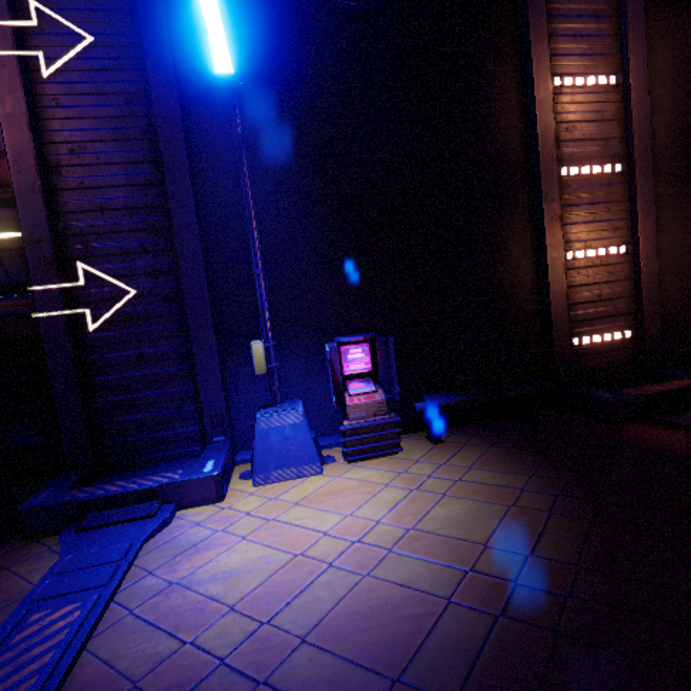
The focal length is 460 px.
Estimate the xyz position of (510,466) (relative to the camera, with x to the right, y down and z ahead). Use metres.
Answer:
(2.37, 1.72, 6.35)

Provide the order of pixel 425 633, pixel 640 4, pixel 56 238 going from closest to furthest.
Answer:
1. pixel 425 633
2. pixel 56 238
3. pixel 640 4

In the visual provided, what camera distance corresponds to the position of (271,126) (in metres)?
7.99

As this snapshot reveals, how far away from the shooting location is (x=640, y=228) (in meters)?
8.63

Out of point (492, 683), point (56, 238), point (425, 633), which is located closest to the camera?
point (492, 683)

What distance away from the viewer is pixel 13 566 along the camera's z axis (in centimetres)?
578

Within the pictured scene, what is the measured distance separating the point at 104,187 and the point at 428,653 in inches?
307

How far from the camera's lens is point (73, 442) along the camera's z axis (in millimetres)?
7751

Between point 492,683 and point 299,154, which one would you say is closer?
point 492,683

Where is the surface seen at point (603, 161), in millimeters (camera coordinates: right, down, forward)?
(5190, -3704, 8617)

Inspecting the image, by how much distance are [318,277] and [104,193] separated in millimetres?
3625

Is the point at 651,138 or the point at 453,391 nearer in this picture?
the point at 453,391

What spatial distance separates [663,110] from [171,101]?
9.57m

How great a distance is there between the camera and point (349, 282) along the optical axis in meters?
8.43

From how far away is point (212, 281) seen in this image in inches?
321

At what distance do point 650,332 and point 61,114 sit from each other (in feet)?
37.1

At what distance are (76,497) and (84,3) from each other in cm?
737

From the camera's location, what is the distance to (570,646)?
3.23m

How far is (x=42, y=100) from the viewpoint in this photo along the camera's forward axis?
7394 millimetres

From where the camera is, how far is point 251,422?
8477mm

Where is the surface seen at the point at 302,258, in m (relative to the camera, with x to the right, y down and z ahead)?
(-0.74, -1.58, 8.29)

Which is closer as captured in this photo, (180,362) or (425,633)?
(425,633)

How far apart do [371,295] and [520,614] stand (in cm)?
588
